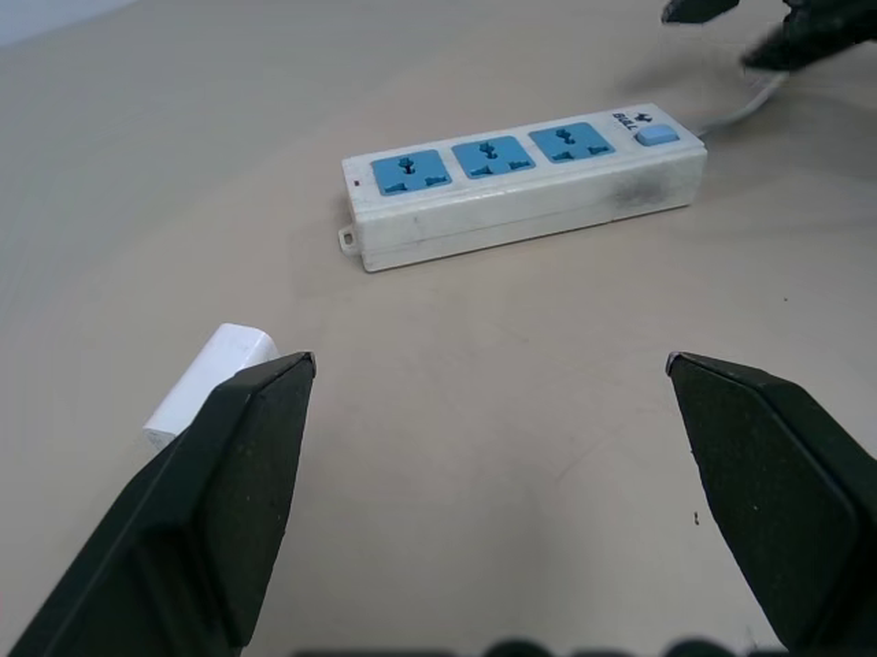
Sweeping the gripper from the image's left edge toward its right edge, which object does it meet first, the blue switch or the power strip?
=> the power strip
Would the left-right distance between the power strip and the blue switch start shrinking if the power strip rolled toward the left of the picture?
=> no
